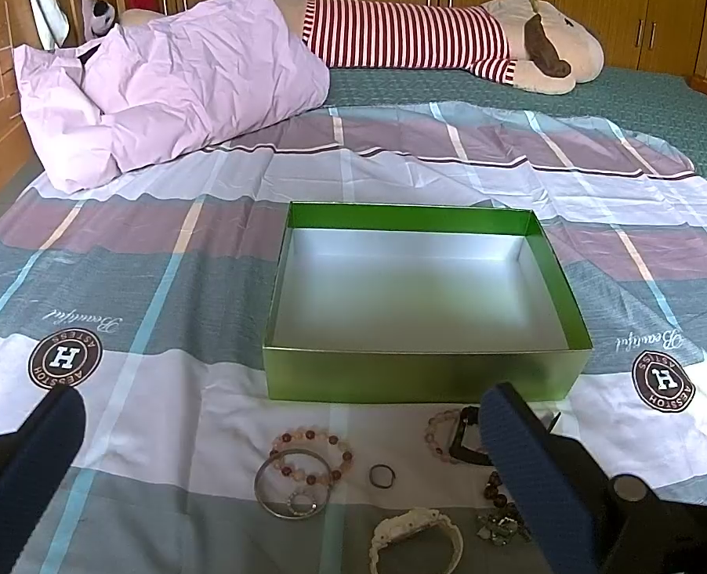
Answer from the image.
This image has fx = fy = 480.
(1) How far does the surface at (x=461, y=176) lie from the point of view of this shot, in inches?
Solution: 27.7 inches.
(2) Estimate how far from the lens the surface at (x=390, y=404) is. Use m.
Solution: 0.408 meters.
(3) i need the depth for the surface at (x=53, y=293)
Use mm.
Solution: 476 millimeters.
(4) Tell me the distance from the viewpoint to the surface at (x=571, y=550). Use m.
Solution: 0.072 meters.
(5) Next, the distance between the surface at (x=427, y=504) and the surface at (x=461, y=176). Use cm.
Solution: 50.0 centimeters.
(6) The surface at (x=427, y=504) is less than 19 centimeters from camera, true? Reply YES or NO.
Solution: NO.
